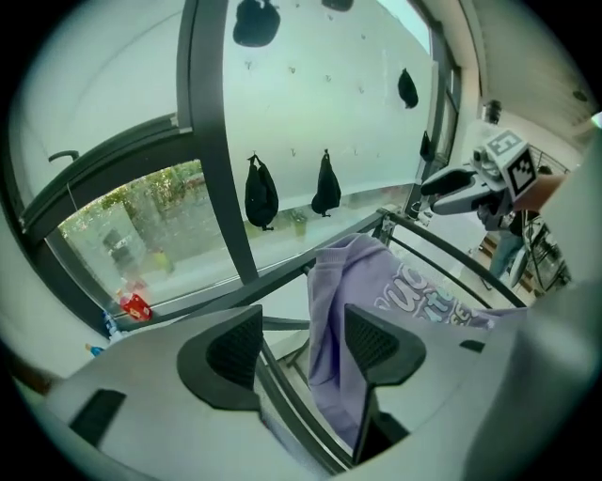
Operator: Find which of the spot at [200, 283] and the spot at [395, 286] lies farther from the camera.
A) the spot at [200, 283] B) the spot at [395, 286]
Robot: A)
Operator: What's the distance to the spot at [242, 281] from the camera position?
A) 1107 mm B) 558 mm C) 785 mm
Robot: B)
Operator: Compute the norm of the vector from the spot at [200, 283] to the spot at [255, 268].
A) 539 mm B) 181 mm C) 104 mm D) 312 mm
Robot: D)
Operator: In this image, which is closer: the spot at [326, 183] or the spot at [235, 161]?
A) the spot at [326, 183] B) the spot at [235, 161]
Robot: B)
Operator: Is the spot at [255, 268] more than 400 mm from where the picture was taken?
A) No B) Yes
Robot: B)
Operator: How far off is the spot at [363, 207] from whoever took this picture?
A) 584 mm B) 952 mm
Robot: B)
